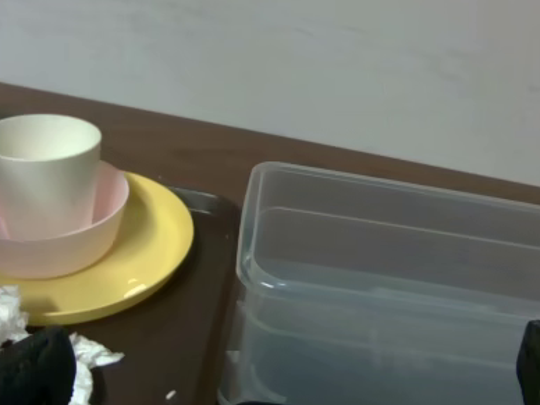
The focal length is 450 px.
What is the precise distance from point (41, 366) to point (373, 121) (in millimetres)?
542

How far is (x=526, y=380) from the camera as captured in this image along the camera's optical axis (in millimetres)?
91

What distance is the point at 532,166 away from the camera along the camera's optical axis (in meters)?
0.583

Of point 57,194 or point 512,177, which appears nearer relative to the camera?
point 57,194

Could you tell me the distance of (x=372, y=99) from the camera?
0.565m

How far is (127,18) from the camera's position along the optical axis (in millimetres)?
552

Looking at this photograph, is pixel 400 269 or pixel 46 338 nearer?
pixel 46 338

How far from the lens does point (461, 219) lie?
33.2 centimetres

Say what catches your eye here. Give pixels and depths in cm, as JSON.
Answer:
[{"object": "pale bowl", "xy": [38, 256], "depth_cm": 30.0}]

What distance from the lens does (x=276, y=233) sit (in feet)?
1.152

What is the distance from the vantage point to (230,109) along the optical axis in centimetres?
59.5

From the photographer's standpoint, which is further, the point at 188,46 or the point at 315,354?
the point at 188,46

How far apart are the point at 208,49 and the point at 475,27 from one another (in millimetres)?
317

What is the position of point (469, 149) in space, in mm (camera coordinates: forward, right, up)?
(583, 263, 70)

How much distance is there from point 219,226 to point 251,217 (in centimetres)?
15.2

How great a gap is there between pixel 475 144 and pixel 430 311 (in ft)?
1.404

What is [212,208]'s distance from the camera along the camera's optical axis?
0.424 metres

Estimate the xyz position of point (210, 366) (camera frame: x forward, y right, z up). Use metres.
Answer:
(0.282, -0.036, -0.102)
